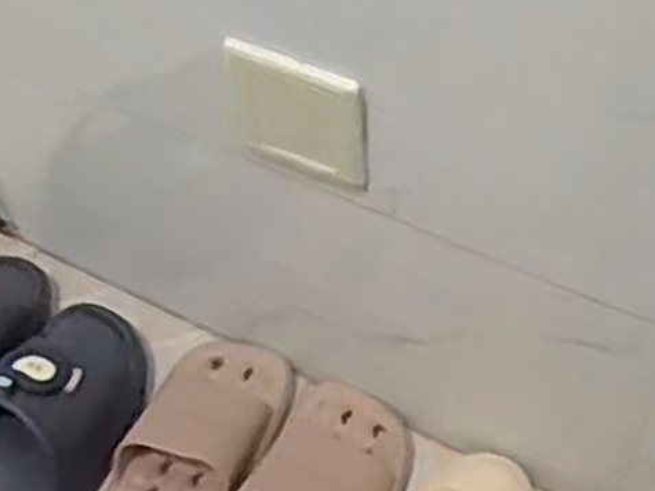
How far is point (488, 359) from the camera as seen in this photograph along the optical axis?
0.803m

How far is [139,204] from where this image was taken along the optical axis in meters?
1.011

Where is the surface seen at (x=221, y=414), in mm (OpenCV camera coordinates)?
(-89, 141, 865)

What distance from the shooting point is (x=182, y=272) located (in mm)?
1038

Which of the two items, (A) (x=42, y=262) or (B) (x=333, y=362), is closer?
(B) (x=333, y=362)

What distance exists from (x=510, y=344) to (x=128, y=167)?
41.9 centimetres

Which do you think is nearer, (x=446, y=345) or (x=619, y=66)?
(x=446, y=345)

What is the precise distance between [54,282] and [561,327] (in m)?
0.465

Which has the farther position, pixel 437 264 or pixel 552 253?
pixel 552 253

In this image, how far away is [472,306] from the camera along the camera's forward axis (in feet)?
2.630

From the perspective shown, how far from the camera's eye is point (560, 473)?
0.788 m

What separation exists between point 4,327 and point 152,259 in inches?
7.62

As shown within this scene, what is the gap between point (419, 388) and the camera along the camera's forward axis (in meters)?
0.818

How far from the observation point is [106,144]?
3.222ft

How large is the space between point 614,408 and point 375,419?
0.655ft

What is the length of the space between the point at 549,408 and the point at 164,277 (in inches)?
16.78

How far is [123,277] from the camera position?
102.5 cm

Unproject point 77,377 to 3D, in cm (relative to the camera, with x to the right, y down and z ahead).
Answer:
(-20.2, 10.6, 83.6)

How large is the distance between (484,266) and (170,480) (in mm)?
309

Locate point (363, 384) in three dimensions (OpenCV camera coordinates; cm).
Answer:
(2.9, 11.2, 83.2)

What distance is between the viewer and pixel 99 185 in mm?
994
